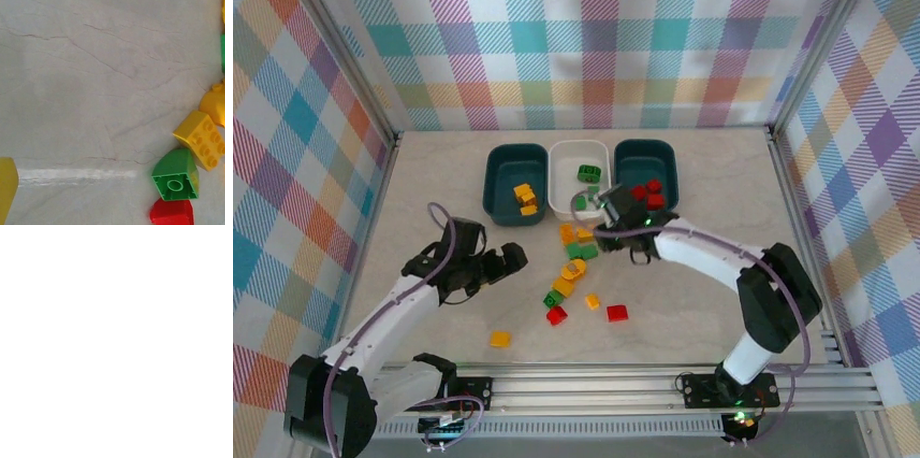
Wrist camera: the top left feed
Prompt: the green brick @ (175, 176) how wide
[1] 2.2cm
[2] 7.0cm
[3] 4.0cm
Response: 3

